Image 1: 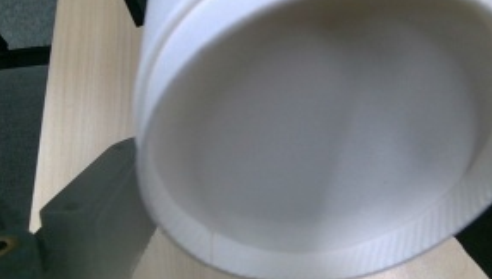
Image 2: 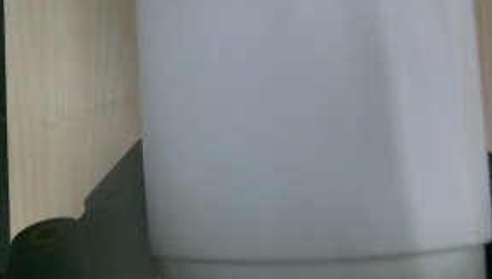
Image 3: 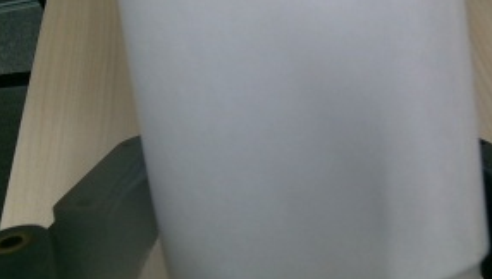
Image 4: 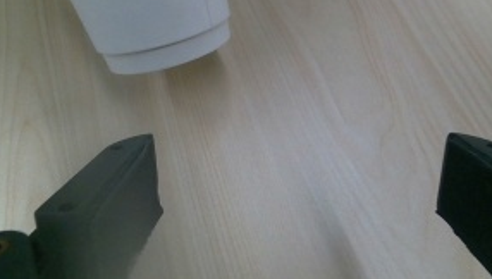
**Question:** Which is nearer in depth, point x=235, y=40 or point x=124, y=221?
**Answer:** point x=124, y=221

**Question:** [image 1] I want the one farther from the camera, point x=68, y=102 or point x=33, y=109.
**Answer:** point x=33, y=109

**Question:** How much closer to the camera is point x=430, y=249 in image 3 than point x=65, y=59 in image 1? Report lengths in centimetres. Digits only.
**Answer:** 22.7

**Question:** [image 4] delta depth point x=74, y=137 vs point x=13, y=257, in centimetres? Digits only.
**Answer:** 13.9

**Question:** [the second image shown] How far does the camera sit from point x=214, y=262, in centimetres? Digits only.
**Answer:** 6.7

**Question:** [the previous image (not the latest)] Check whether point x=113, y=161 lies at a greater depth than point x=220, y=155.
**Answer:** yes

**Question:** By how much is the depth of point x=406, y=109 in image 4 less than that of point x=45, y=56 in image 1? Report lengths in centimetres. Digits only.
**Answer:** 29.6

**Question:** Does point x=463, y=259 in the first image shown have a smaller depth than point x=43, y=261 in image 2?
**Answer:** no

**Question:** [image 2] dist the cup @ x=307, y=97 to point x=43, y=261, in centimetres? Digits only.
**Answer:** 5.1

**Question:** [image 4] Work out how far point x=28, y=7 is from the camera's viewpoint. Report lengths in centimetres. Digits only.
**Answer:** 24.3

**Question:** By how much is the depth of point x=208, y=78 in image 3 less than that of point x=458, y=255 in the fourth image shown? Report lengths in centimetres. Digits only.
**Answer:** 10.1

